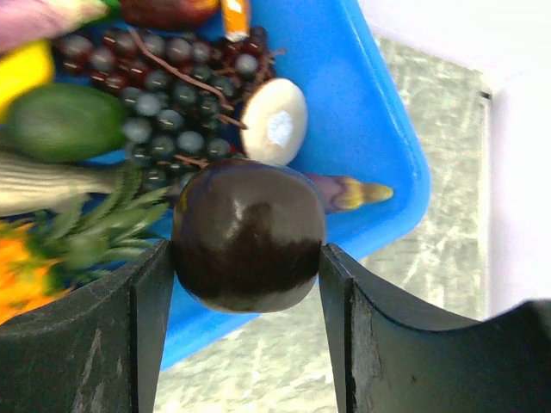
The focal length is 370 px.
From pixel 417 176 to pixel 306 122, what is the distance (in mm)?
115

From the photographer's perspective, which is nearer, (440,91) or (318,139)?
(318,139)

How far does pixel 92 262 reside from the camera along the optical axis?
0.24 metres

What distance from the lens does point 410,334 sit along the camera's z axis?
0.06m

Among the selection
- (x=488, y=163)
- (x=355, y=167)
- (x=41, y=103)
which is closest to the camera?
(x=41, y=103)

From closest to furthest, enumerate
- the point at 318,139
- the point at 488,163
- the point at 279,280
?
the point at 279,280, the point at 318,139, the point at 488,163

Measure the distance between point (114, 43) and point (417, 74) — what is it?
0.35 meters

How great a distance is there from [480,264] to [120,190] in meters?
0.42

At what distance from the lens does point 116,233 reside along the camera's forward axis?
25.2cm

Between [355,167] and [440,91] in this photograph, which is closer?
[355,167]

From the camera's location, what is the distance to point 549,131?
0.47 meters

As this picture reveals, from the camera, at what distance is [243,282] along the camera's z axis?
0.13 meters

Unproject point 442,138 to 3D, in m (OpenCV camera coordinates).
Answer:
(0.205, -0.083, 0.464)

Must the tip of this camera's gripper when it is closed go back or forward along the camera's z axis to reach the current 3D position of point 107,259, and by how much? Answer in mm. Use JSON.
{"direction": "forward", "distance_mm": 104}

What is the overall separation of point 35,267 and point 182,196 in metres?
0.14

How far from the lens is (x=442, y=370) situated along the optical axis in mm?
51

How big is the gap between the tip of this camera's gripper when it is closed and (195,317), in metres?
0.08

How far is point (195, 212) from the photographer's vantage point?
0.431 feet

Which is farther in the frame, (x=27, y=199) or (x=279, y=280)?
(x=27, y=199)

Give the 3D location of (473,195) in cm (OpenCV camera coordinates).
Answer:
(24.7, -1.3, 47.2)

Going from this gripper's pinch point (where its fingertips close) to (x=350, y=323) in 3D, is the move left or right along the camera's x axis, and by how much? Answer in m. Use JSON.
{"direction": "right", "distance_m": 0.029}

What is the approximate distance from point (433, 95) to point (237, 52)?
0.886 ft

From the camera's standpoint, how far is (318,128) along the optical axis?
0.34 m

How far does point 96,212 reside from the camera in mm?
258

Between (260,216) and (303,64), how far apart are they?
9.48 inches

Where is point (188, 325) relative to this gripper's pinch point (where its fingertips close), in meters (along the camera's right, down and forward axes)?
(-0.037, 0.049, 0.058)

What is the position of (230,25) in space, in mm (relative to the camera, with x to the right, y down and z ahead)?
(-37, -147, 300)
